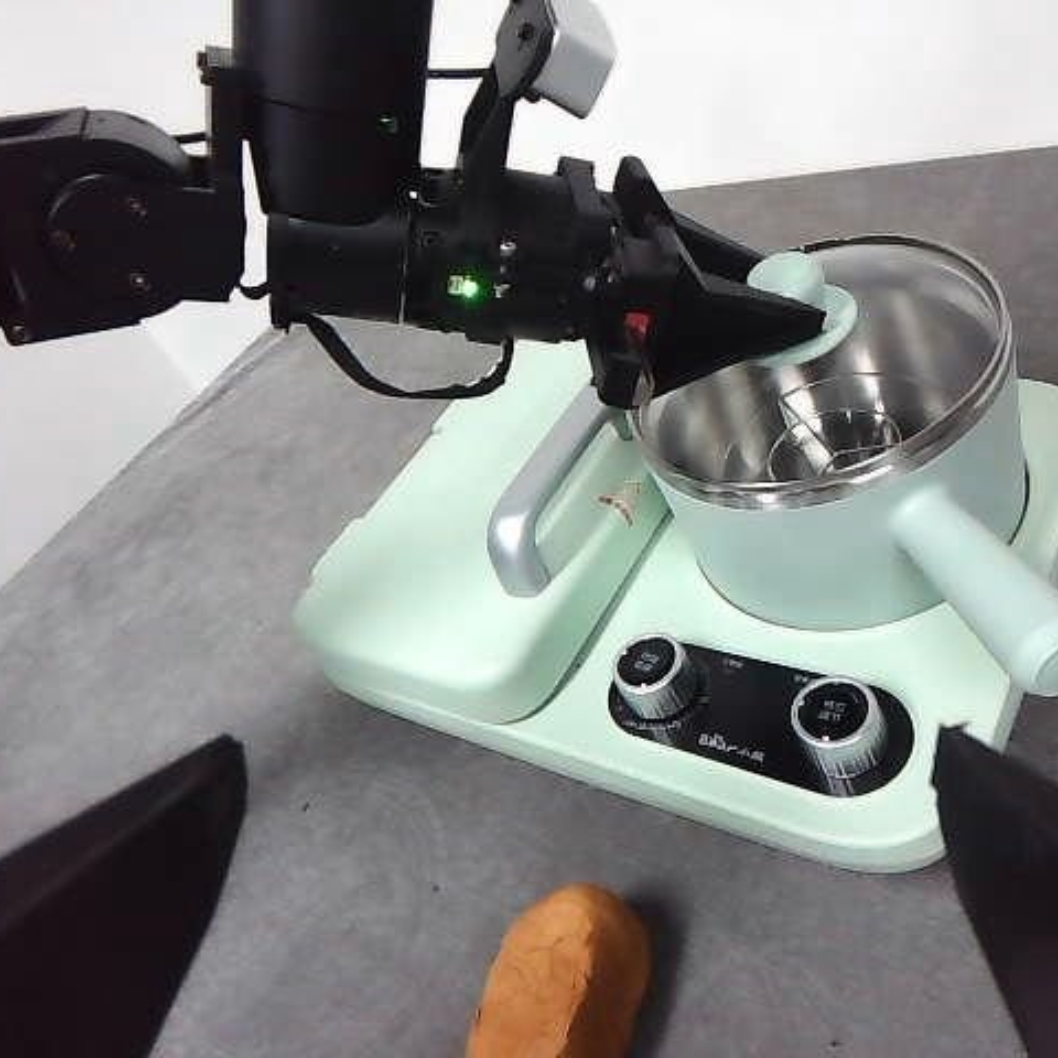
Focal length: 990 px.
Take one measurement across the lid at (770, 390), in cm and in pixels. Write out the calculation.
Physical span ≈ 15.1 cm
Edges: (642, 440), (1004, 300)
Apparent span = √((1004 − 642)² + (440 − 300)²) = 388 px
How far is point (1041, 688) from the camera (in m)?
0.318
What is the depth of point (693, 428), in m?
0.438
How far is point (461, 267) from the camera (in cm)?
34.2
